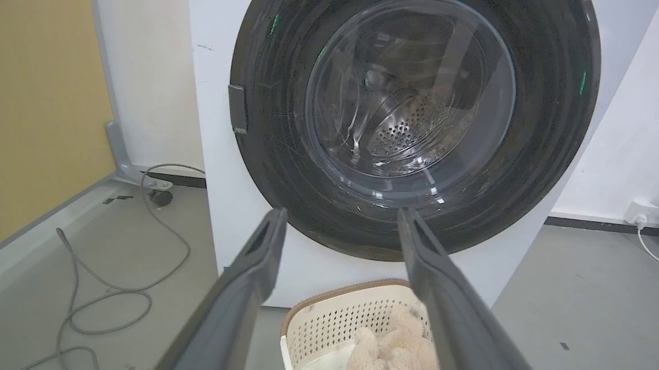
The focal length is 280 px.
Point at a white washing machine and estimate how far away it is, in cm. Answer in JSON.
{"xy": [387, 104], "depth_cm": 45.3}
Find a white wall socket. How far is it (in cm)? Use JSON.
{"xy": [640, 208], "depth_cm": 110.6}
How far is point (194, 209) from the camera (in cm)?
96.3
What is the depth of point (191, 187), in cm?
108.5
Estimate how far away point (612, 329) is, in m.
0.739
